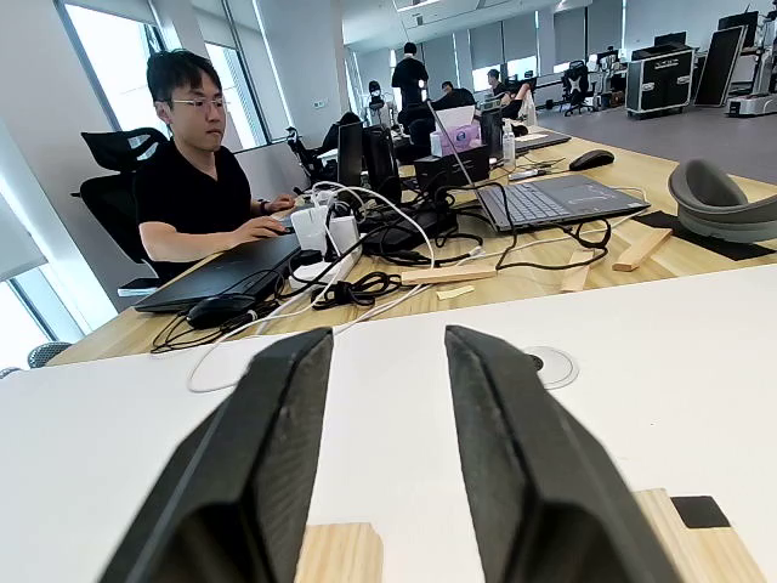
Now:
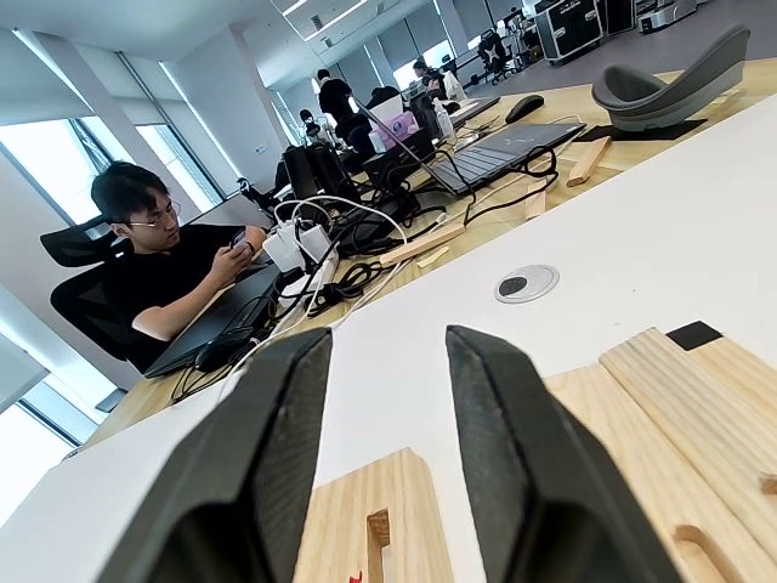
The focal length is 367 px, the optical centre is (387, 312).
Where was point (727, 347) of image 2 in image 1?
[731, 543]
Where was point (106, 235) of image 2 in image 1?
[142, 147]
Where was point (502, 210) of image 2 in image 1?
[539, 270]
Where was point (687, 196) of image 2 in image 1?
[734, 335]
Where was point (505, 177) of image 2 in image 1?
[552, 231]
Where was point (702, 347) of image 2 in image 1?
[705, 531]
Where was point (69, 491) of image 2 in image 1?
[26, 406]
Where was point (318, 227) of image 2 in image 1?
[351, 218]
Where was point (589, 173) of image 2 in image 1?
[639, 263]
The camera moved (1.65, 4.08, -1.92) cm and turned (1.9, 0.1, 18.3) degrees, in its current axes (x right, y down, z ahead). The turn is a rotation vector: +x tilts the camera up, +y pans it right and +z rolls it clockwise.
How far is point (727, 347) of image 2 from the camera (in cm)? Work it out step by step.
Match in image 1: (731, 543)
Lens distortion: small
With the camera's turn undone = (731, 543) rotated by (-1.9, -0.1, -18.3) degrees = (793, 437)
Shift in y = 437 − 347 = 90 px
Pixels from centre = 437 − 312 = 125 px
Depth = (focal length × move down − pixels from centre × move ahead) ÷ shift = (367 × 4.08 − 125 × (-1.92)) ÷ 90 = (1497.36 − (-240)) ÷ 90 = 1737.36 ÷ 90 = 19.3 cm
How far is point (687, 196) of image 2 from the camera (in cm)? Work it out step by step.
Match in image 1: (734, 335)
Lens distortion: small
With the camera's turn undone = (734, 335) rotated by (-1.9, -0.1, -18.3) degrees = (724, 237)
Shift in y = 237 − 196 = 41 px
Pixels from centre = 237 − 312 = -75 px
Depth = (focal length × move down − pixels from centre × move ahead) ÷ shift = (367 × 4.08 − (-75) × (-1.92)) ÷ 41 = (1497.36 − 144) ÷ 41 = 1353.36 ÷ 41 = 33.0 cm
